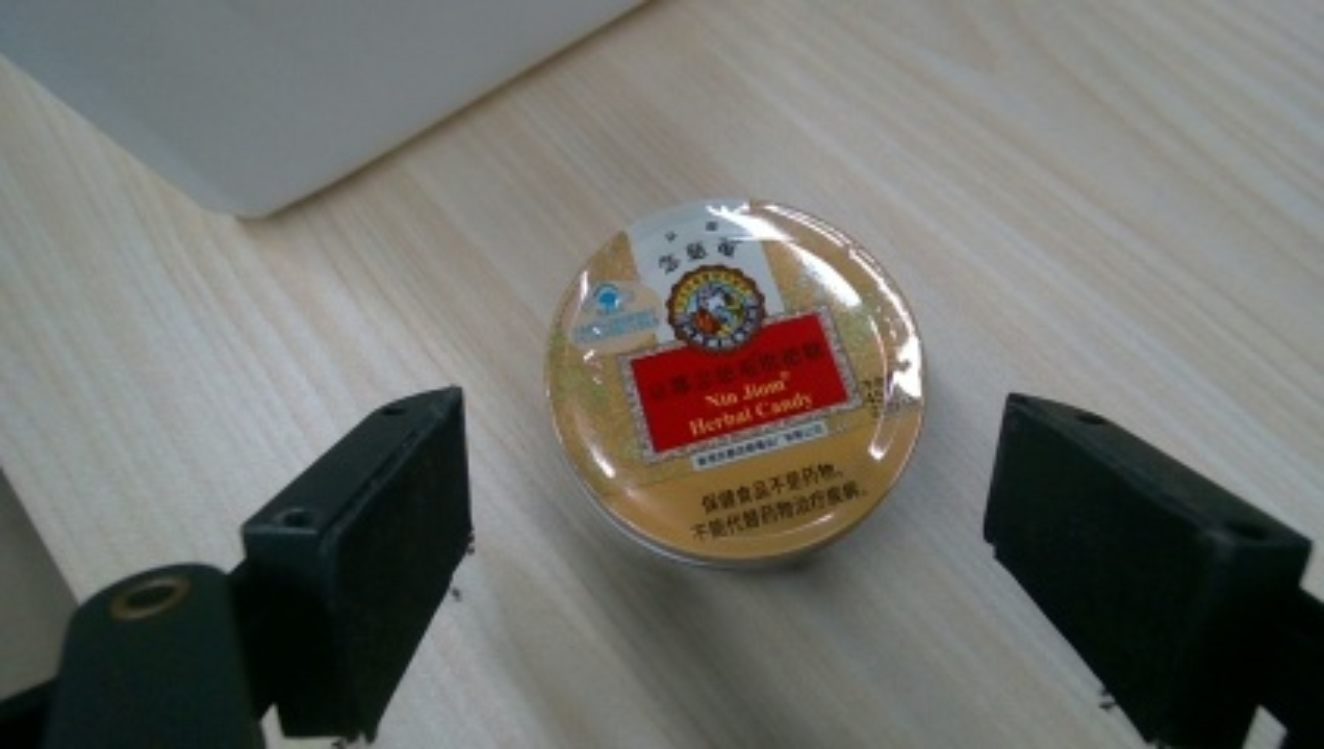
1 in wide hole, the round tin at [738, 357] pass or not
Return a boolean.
false
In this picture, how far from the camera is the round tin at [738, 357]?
Maybe 12.6 cm.
